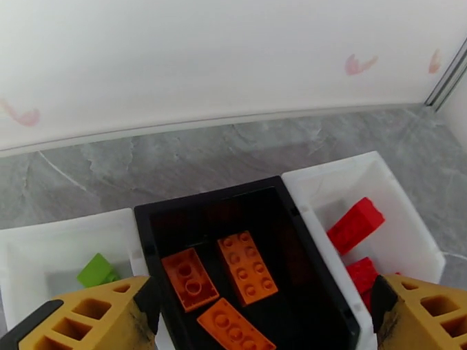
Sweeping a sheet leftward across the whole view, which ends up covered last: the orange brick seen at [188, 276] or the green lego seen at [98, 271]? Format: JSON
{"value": "the green lego"}
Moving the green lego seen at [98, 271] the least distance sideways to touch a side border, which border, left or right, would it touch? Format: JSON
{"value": "left"}
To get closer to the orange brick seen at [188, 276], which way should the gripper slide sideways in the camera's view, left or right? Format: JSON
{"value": "left"}
